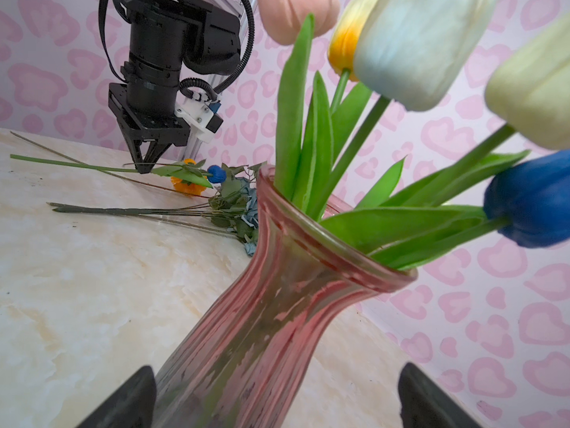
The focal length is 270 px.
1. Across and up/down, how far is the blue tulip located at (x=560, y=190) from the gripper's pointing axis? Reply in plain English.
The sideways and vertical offset from the gripper's axis to the blue tulip located at (x=560, y=190) is 4.0 inches right and 2.2 inches up.
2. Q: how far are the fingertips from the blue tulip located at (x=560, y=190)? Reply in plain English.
4.7 inches from the fingertips.
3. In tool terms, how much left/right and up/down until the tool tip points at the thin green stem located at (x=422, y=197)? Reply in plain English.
The offset is 2.4 inches right and 1.9 inches up.
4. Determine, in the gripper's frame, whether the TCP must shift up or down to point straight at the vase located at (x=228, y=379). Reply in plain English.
For pointing at the vase located at (x=228, y=379), the required vertical shift in the gripper's frame is down.
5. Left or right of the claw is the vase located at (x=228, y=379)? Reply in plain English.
My answer: left.
